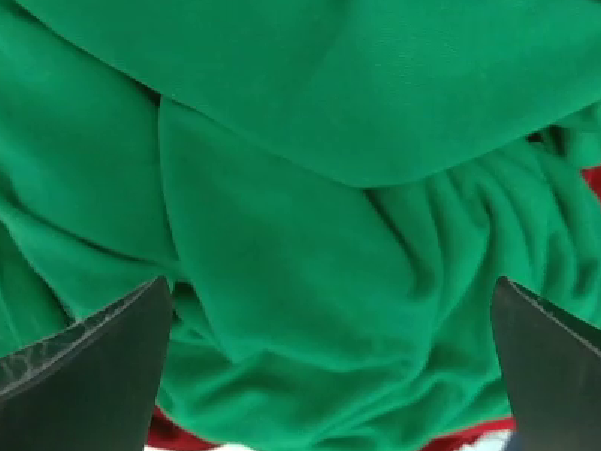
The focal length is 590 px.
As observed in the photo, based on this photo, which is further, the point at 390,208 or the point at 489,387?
the point at 489,387

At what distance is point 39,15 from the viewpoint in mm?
161

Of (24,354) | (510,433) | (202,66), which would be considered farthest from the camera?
(510,433)

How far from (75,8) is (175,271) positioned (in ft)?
0.256

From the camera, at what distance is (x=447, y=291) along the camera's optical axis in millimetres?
179

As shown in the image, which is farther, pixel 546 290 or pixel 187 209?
pixel 546 290

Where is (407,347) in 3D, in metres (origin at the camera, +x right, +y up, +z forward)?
(0.033, -0.037, 0.177)

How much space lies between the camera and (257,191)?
0.172 metres

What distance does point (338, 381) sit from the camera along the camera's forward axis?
18.2cm

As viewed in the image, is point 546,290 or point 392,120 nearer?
point 392,120

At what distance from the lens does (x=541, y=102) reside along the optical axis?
16.9 centimetres

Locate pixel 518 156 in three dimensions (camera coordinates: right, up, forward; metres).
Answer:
(0.070, 0.022, 0.184)

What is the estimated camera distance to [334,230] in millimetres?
174

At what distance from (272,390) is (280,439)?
1.8cm

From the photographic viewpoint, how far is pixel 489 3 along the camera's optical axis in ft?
0.552

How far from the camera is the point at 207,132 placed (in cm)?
17.0

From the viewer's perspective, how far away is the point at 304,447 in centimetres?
19.7

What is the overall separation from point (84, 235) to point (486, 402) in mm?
144

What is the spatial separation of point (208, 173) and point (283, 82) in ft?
0.112

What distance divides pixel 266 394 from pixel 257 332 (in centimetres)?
2.5

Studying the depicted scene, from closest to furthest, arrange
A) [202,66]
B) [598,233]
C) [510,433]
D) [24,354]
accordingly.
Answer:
[24,354]
[202,66]
[598,233]
[510,433]

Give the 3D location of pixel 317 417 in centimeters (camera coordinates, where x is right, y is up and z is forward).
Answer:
(0.6, -6.0, 18.3)

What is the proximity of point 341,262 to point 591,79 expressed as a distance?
93 millimetres
